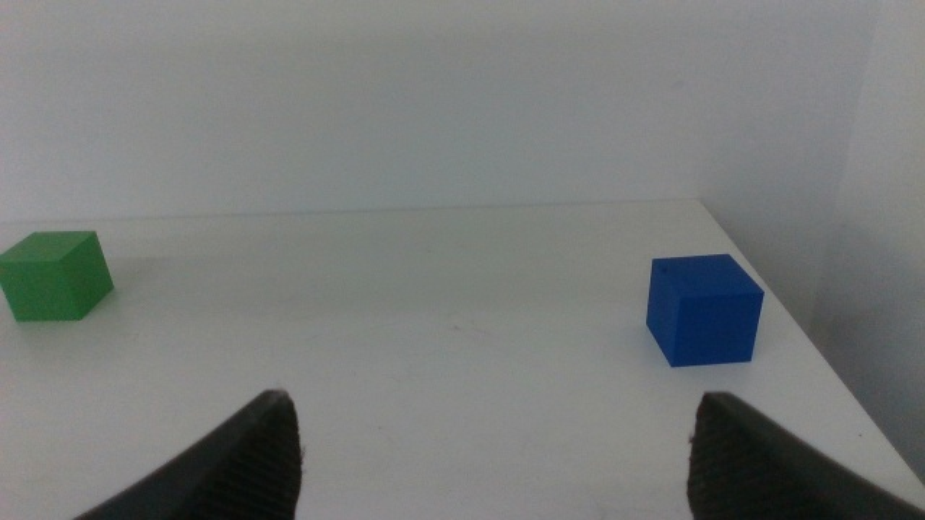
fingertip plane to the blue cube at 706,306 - 24.9 centimeters.
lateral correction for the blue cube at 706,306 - Right.
